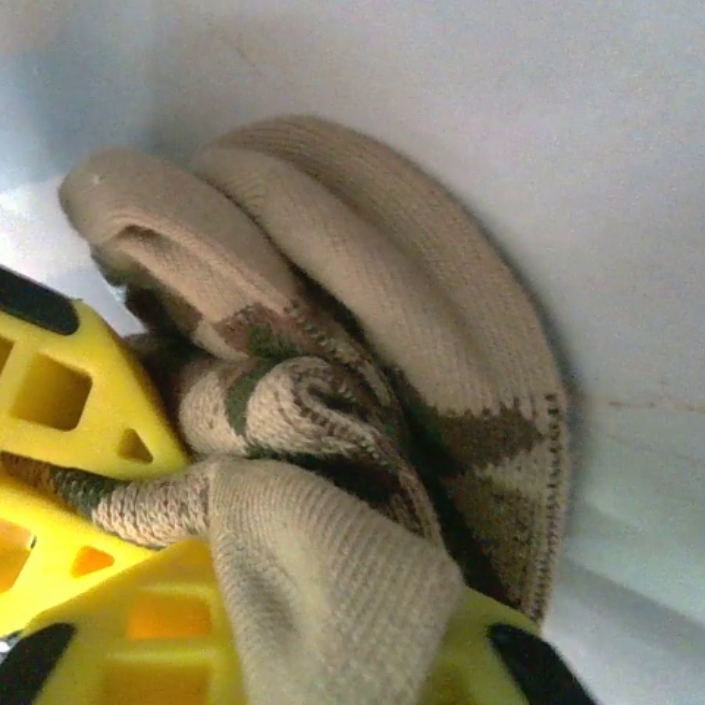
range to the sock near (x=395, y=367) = 8cm
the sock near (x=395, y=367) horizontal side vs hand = Right
